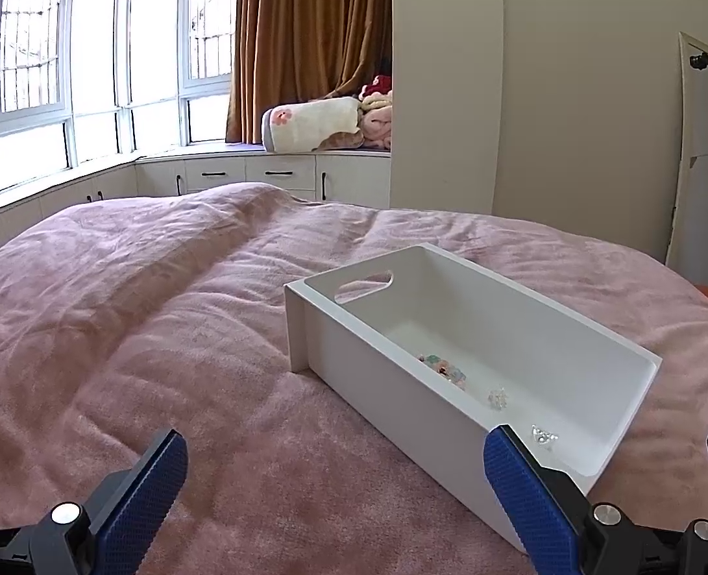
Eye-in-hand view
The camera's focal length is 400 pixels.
What distance separates the point at <433, 36> from the camera? -> approx. 115.8 centimeters
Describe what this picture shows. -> A white open box holding a few small shiny items sits on a pink bed cover in front of two blue-padded gripper fingers, with windows, a brown curtain and white cabinets in the background.
The pink bedspread at pixel <82, 330> closer than the point at <21, 435>? Write 1 for yes and 0 for no. -> 0
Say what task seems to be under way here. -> The gripper seems to be putting small trinkets into a container or taking them out.
Is the point at <145, 132> further back in the scene than the point at <307, 192>? Write 1 for yes and 0 for no. -> 1
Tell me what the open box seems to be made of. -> It seems to be made of smooth, hard plastic.
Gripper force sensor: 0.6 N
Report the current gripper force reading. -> 0.6 N
Which one's nearer, the point at <318, 548> or the point at <385, 500>? -> the point at <318, 548>
